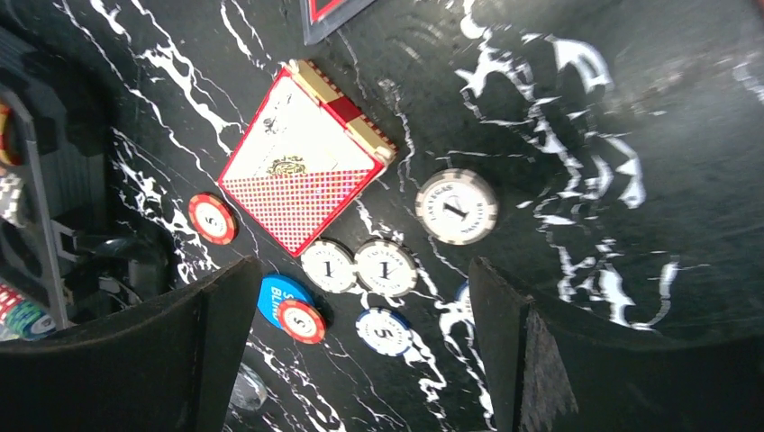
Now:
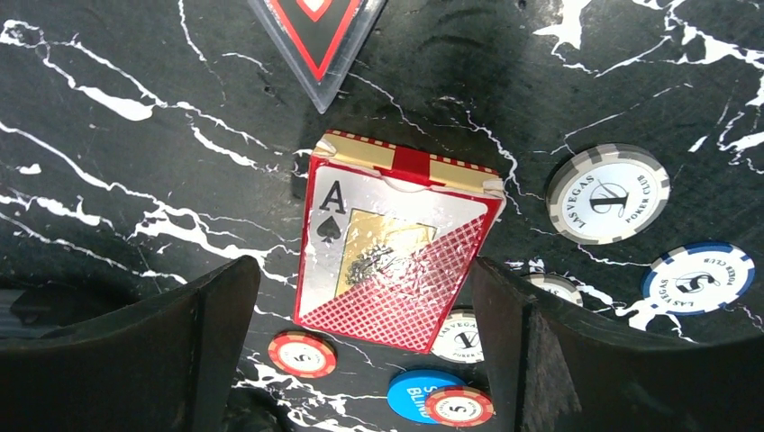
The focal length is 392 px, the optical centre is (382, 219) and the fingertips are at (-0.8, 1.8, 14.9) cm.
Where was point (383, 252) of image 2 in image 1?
[297, 161]
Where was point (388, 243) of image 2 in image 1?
[304, 156]
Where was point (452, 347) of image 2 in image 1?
[317, 270]
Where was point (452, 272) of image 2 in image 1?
[335, 201]
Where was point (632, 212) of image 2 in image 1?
[466, 227]
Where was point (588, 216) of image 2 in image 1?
[439, 214]
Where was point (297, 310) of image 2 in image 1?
[223, 174]
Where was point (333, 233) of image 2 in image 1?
[273, 129]
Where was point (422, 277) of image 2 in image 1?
[314, 194]
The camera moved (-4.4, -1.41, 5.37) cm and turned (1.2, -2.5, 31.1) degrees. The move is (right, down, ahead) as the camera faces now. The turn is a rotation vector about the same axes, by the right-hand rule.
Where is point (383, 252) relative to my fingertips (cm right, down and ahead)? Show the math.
In image 1: (297, 161)
Lens distortion: small
Without the rotation = (297, 161) rotated by (-1.2, 2.5, -31.1) degrees = (299, 217)
Parallax in x = 299 - 383 = -84 px
Pixels from centre = 299 - 382 = -83 px
Depth = (focal length * move right - pixels from centre * move ahead) / parallax = (392 * (-4.4) - (-83) * 5.37) / (-84) = (-1724.8 - (-445.71)) / (-84) = -1279.09 / (-84) = 15.2 cm
Right of the camera = (x - centre x) * depth / focal length = (383 - 382) * 15.2 / 392 = 0.0 cm
Down from the camera = (y - centre y) * depth / focal length = (252 - 219) * 15.2 / 392 = 1.3 cm
From the fingertips = (right, down, depth) - fingertips = (0.0, 1.3, 15.2) - (-0.8, 1.8, 14.9) = (0.8, -0.5, 0.3) cm
If I closed now, would that point be between the fingertips? yes
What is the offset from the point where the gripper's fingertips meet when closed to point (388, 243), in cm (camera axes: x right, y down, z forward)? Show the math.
In image 1: (304, 156)
Lens distortion: small
Without the rotation = (304, 156) rotated by (-1.2, 2.5, -31.1) degrees = (302, 209)
Parallax in x = 302 - 388 = -86 px
Pixels from centre = 302 - 382 = -80 px
Depth = (focal length * move right - pixels from centre * move ahead) / parallax = (392 * (-4.4) - (-80) * 5.37) / (-86) = (-1724.8 - (-429.6)) / (-86) = -1295.2 / (-86) = 15.1 cm
Right of the camera = (x - centre x) * depth / focal length = (388 - 382) * 15.1 / 392 = 0.2 cm
Down from the camera = (y - centre y) * depth / focal length = (243 - 219) * 15.1 / 392 = 0.9 cm
From the fingertips = (right, down, depth) - fingertips = (0.2, 0.9, 15.1) - (-0.8, 1.8, 14.9) = (1.0, -0.9, 0.2) cm
If I closed now, would that point be between the fingertips? maybe
